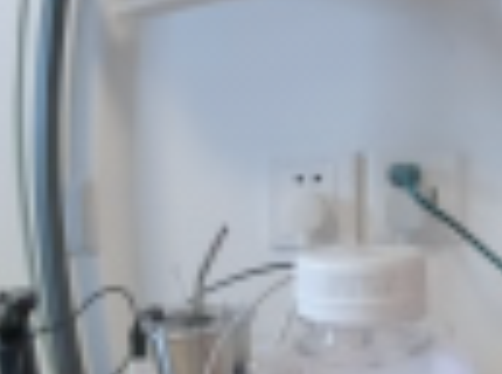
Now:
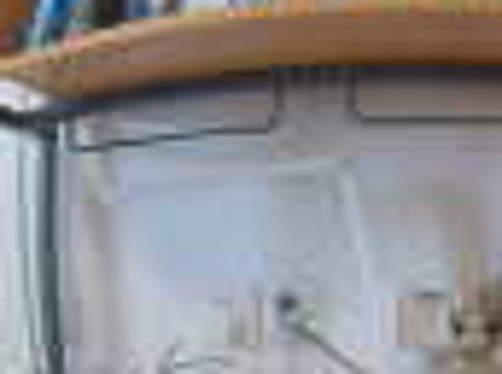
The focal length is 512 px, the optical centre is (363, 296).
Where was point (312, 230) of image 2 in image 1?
[445, 70]
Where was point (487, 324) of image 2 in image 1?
out of view
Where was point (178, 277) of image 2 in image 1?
[234, 143]
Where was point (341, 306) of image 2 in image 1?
[490, 186]
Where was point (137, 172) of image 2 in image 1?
[177, 3]
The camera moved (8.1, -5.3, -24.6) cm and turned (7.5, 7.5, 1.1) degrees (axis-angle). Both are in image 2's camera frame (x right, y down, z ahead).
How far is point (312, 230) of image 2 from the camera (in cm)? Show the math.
Match in image 1: (445, 70)
Lens distortion: too large to triangulate
Depth by eye: about 68.5 cm
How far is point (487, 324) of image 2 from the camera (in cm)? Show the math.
Match in image 1: out of view, so can't triangulate
Depth by eye: about 53.6 cm
